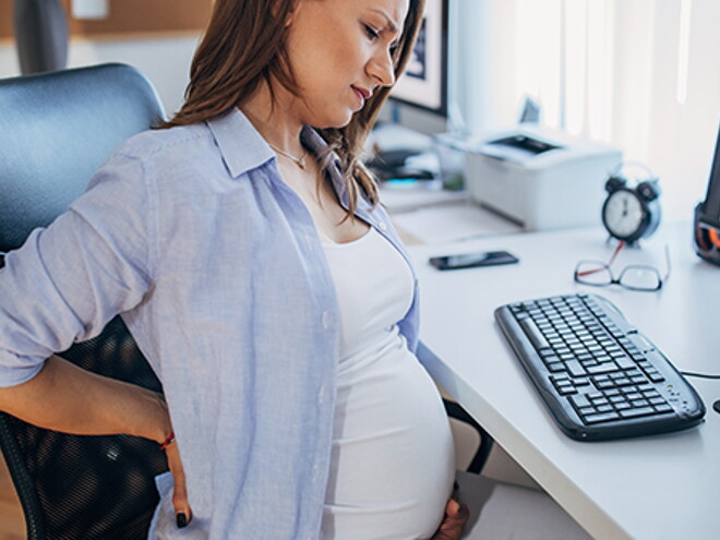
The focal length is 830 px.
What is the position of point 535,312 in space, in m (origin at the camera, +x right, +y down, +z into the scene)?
(0.27, 0.07, 1.29)

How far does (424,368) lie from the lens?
49.6 inches

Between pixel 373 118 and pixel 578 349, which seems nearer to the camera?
pixel 578 349

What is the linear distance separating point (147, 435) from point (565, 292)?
0.78 m

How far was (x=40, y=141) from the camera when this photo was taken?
1.13 metres

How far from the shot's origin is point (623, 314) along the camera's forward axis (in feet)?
4.29

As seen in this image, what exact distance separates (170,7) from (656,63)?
232 centimetres

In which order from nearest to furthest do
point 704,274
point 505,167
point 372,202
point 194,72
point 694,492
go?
point 694,492 → point 194,72 → point 372,202 → point 704,274 → point 505,167

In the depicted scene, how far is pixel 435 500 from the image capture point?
1123 mm

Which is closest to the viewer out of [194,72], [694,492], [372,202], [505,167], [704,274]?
[694,492]

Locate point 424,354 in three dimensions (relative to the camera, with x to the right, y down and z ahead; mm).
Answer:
(98, 127, 1263)

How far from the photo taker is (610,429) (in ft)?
3.09

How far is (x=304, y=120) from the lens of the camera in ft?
3.77

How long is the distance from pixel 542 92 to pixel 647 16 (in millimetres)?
483

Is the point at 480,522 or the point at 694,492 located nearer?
the point at 694,492

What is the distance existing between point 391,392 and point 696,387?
40 cm

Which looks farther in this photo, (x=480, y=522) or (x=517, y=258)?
(x=517, y=258)

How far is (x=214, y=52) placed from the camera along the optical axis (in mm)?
1030

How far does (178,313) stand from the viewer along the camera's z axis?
3.03ft

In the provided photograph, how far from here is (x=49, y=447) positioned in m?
1.03

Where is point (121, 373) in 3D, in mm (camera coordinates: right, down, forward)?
(-324, 141, 1132)

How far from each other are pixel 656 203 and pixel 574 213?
25cm

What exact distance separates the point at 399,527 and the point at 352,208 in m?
0.45
